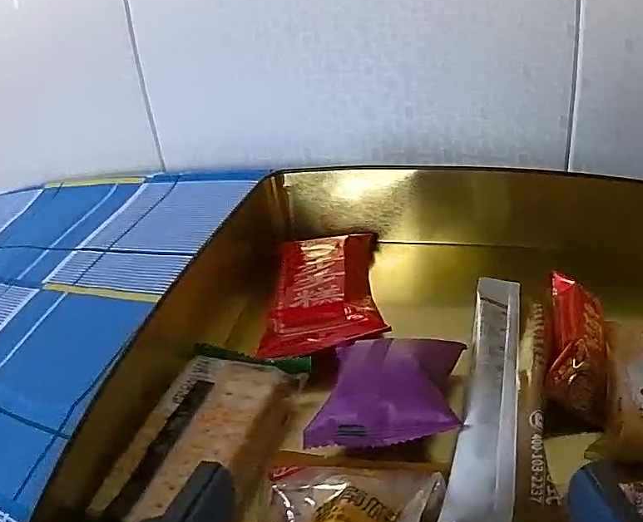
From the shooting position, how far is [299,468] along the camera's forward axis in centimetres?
16.6

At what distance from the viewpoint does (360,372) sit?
0.185 m

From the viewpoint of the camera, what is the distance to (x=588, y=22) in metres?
0.314

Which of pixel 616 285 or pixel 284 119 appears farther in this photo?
pixel 284 119

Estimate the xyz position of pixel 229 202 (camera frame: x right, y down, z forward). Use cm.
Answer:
(-7.5, -4.8, 40.8)

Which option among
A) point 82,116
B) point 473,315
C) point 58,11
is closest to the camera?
point 473,315

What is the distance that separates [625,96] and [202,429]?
14.66 inches

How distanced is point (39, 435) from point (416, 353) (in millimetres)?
199

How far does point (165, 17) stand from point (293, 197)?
25.2 cm

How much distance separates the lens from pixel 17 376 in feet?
0.897

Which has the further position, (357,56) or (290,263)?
(357,56)

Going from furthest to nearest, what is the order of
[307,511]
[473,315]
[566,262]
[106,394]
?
[566,262], [473,315], [106,394], [307,511]

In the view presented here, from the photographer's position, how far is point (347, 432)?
17.3 centimetres

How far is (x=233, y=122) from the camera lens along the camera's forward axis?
46.7 cm

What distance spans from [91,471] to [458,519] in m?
0.130

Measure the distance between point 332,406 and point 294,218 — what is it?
16.6cm

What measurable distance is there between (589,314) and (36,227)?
0.489m

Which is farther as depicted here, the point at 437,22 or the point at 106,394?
the point at 437,22

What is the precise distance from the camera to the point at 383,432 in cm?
16.9

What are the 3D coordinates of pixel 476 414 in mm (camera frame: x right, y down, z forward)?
(53, 53, 166)

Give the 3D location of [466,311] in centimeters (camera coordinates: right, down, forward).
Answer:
(7.5, 2.6, 25.6)

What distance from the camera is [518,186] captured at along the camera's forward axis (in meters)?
0.277

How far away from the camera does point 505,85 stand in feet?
1.205
